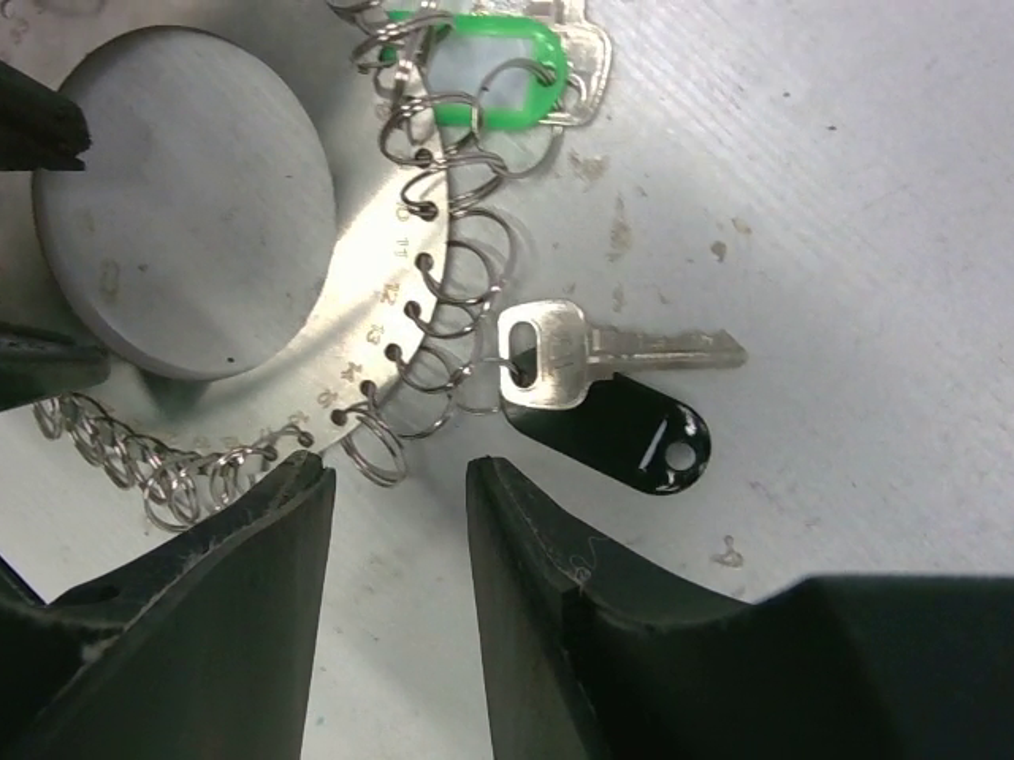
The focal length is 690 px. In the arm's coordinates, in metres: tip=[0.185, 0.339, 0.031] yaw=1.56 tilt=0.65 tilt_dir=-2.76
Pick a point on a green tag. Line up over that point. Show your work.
Green tag: pixel (506, 119)
Where the gripper would land: (426, 425)
Gap right in the image ~ 0.017 m
Gap up in the image ~ 0.072 m
Image right, in the arm's axes = (cos(yaw), sin(yaw)) = (cos(1.56), sin(1.56)) = (0.011, 1.000)
Image up, in the arm's axes = (-sin(yaw), cos(yaw)) = (-1.000, 0.011)
Move = gap right * image right + gap up * image up = 0.017 * (0.011, 1.000) + 0.072 * (-1.000, 0.011) = (-0.072, 0.018) m
New position = tip + move = (0.185, 0.339) + (-0.072, 0.018) = (0.113, 0.357) m
Distance to move = sqrt((-0.072)**2 + 0.018**2) = 0.074 m
Lined up already (within 0.02 m)? 0.074 >= 0.02, so no
